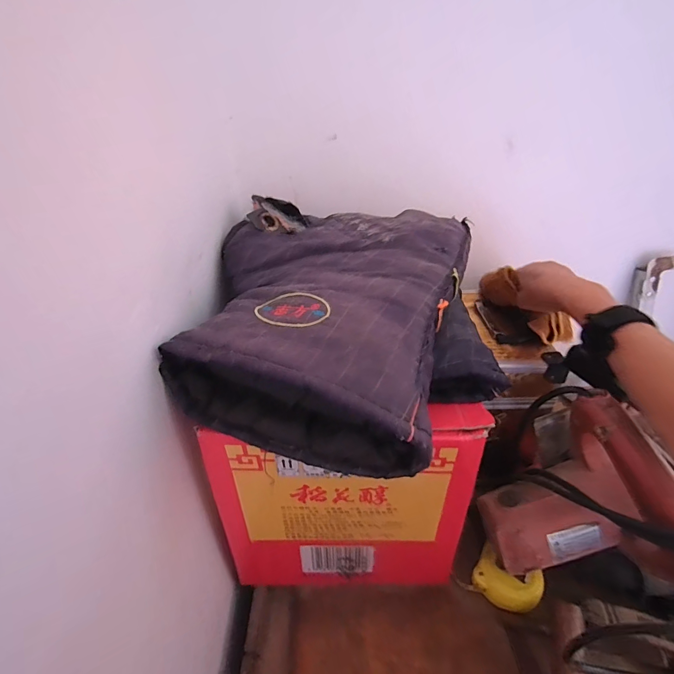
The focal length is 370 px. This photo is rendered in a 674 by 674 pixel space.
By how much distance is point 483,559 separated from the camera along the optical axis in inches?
16.68

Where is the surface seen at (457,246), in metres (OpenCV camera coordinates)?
(0.124, -0.094, 0.380)

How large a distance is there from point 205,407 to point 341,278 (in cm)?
15.7

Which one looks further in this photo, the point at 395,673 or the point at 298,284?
the point at 395,673

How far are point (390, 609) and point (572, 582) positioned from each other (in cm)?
21.6

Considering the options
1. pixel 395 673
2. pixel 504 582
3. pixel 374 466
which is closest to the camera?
pixel 374 466

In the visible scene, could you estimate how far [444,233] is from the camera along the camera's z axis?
385 millimetres

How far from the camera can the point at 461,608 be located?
410mm

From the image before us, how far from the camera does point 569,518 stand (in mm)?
370

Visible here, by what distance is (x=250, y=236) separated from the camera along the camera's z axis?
43.1cm

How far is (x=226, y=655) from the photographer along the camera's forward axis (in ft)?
1.29

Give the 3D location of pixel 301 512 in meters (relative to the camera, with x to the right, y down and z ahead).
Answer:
(-0.035, 0.169, 0.357)

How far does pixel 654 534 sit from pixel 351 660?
305 millimetres

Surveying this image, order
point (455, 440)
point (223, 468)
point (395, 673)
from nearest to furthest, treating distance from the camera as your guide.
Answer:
point (455, 440)
point (223, 468)
point (395, 673)

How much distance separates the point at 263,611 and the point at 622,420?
424mm

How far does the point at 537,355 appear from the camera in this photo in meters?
0.44

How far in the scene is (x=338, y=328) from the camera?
27.8 cm

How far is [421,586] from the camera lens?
1.397ft

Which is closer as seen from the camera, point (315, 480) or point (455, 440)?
point (455, 440)

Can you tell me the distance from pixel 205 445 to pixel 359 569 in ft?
0.80

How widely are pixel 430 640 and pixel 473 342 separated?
32.0 cm

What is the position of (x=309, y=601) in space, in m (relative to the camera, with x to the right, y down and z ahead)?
(-0.031, 0.302, 0.422)
